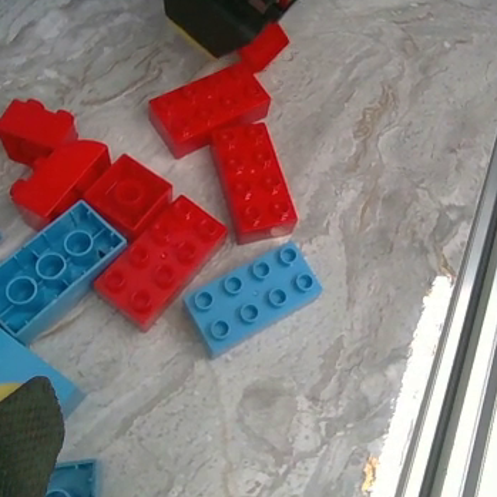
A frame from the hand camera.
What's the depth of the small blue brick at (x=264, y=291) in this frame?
about 0.280 metres
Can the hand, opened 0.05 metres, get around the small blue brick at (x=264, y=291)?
yep
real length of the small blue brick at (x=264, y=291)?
about 0.064 metres
